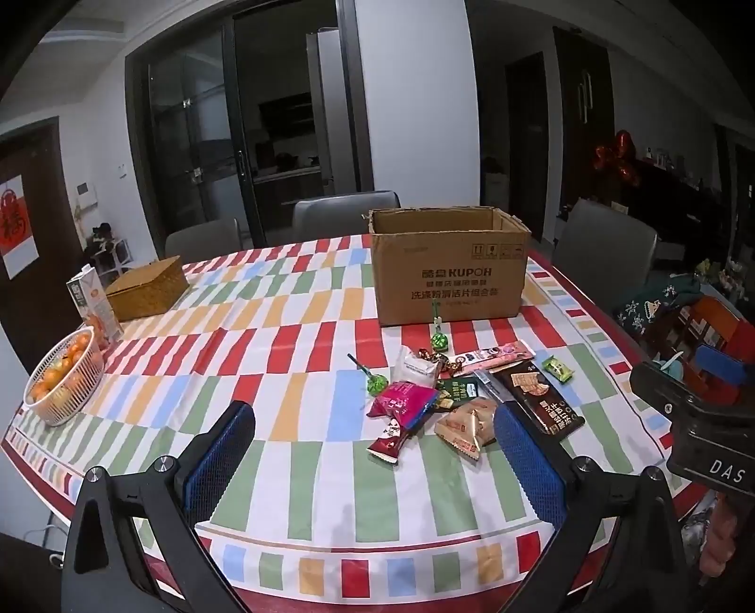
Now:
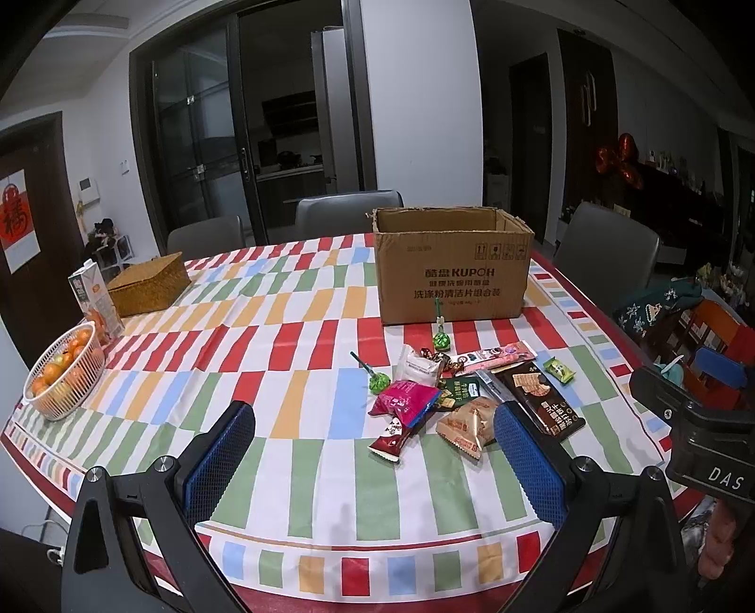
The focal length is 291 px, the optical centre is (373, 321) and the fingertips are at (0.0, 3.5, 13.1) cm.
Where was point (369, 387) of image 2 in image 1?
[367, 389]
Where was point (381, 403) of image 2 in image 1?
[379, 404]
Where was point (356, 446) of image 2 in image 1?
[355, 448]
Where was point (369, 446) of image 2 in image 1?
[367, 448]
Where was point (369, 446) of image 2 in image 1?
[368, 448]
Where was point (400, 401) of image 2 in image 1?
[398, 402]
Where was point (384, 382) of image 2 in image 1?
[382, 384]
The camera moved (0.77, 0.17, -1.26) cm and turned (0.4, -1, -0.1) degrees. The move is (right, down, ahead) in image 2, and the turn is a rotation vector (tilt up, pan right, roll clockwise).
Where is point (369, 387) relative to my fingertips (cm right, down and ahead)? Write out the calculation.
Same point in image 1: (367, 389)
Lens distortion: small
With the camera's turn undone = (367, 389) rotated by (-0.4, 1, 0.1) degrees = (372, 391)
Parallax in y = 391 - 387 = 4 px, too small to triangulate
Depth by eye ≈ 33.8 cm
Right of the camera ≈ -0.5 cm
Down from the camera ≈ 7.9 cm
From the fingertips = (right, down, depth) - fingertips = (-0.5, 7.9, 33.8) - (0.0, 3.5, 13.1) = (-0.5, 4.4, 20.7) cm
If I closed now, would that point be between the fingertips? no
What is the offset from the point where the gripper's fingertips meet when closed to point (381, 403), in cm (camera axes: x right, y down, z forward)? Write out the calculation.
Same point in image 1: (379, 404)
Lens distortion: small
With the camera's turn undone = (379, 404) rotated by (-0.4, 1, 0.1) degrees = (384, 406)
Parallax in x = 384 - 381 = 3 px, too small to triangulate
Depth by eye ≈ 30.6 cm
Right of the camera ≈ 0.8 cm
Down from the camera ≈ 8.9 cm
From the fingertips = (right, down, depth) - fingertips = (0.8, 8.9, 30.6) - (0.0, 3.5, 13.1) = (0.8, 5.4, 17.5) cm
If I closed now, would that point be between the fingertips? no
